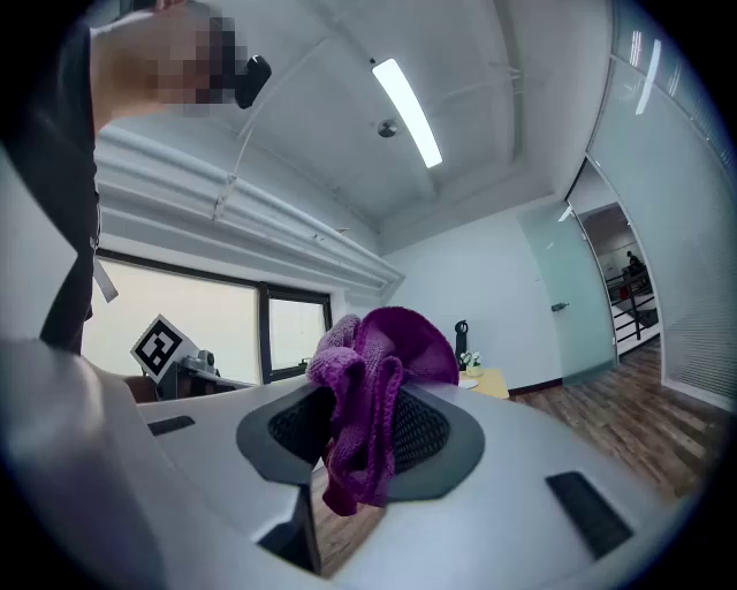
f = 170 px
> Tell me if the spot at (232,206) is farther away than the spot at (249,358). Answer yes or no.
No
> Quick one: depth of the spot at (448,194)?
Estimated at 2.62 meters.
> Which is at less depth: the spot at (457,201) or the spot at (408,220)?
The nearer one is the spot at (457,201).
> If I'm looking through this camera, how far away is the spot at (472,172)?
2.41 meters from the camera.
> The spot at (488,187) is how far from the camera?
Roughly 2.23 meters from the viewpoint.
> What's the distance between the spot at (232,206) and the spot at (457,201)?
About 3.04 meters apart.
